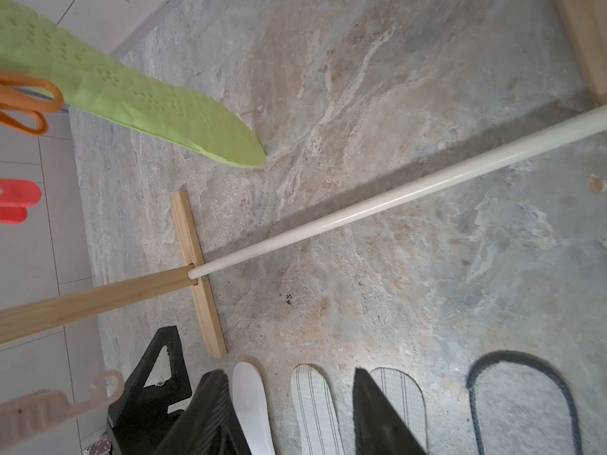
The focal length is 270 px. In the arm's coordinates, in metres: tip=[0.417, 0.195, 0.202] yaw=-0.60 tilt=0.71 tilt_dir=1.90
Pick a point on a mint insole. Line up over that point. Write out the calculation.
Mint insole: pixel (21, 44)
Where the gripper would land: (404, 274)
Offset right in the image ≈ -0.153 m
Offset up in the image ≈ 0.138 m
Image right, in the arm's axes = (cos(yaw), sin(yaw)) = (cos(-0.60), sin(-0.60)) = (0.825, -0.565)
Image up, in the arm's axes = (-sin(yaw), cos(yaw)) = (0.565, 0.825)
Move = offset right × image right + offset up × image up = -0.153 × (0.825, -0.565) + 0.138 × (0.565, 0.825) = (-0.048, 0.200) m
Target = tip + move = (0.417, 0.195) + (-0.048, 0.200) = (0.369, 0.395) m
Length of the move = √((-0.048)² + 0.200²) = 0.206 m
Lined up before the move (within 0.02 m)? 0.206 ≥ 0.02, so no
